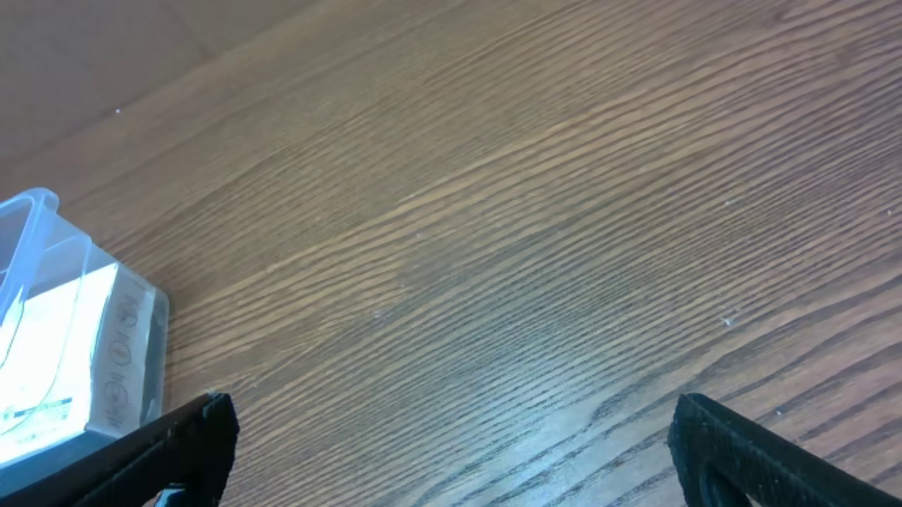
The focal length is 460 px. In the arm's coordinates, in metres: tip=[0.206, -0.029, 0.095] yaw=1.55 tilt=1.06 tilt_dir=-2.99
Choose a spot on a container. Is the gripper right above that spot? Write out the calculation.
Container: at (82, 310)
Going straight down, the gripper lands at: (527, 490)
Gap right in the picture ≈ -0.246 m
Gap up in the picture ≈ 0.096 m
Picture right, in the arm's axes = (cos(yaw), sin(yaw)) = (cos(1.55), sin(1.55)) = (0.021, 1.000)
Picture up, in the arm's axes = (-sin(yaw), cos(yaw)) = (-1.000, 0.021)
Move = gap right · picture right + gap up · picture up = -0.246 · (0.021, 1.000) + 0.096 · (-1.000, 0.021) = (-0.101, -0.244) m
Goal = tip + move = (0.206, -0.029) + (-0.101, -0.244) = (0.105, -0.273) m
Distance to move = √((-0.101)² + (-0.244)²) = 0.264 m
Lined up (within 0.02 m)? 0.264 ≥ 0.02, so no
